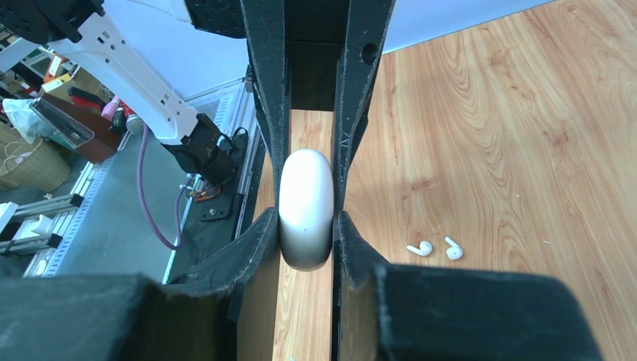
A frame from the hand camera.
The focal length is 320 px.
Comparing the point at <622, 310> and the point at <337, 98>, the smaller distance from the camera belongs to the point at <337, 98>.
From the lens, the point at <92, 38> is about 381 mm away.
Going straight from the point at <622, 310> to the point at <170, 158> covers 806 mm.
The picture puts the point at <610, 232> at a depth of 341 mm.
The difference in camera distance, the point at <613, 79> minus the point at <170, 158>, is -336 mm.
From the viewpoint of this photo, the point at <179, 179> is 705 mm away.
